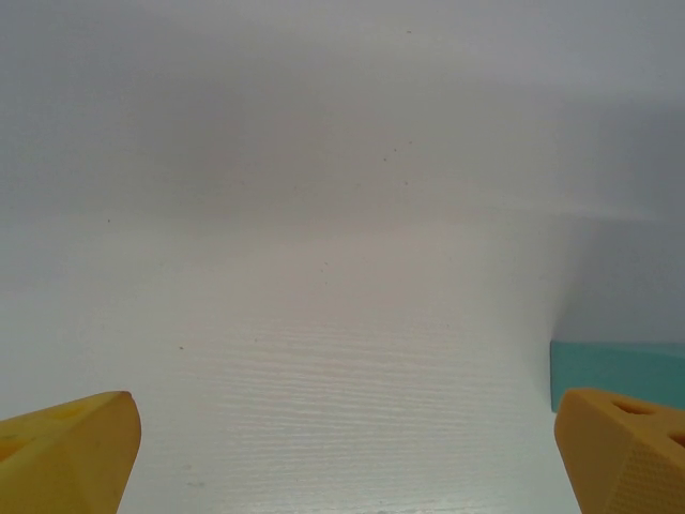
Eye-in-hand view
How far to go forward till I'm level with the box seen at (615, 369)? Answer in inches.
For the fingertips to be even with the box seen at (615, 369), the arm must advance 3.9 inches.
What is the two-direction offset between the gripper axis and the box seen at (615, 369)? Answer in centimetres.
To center the box seen at (615, 369) on the tool axis, the gripper moves 13.8 centimetres to the right and 7.3 centimetres down.
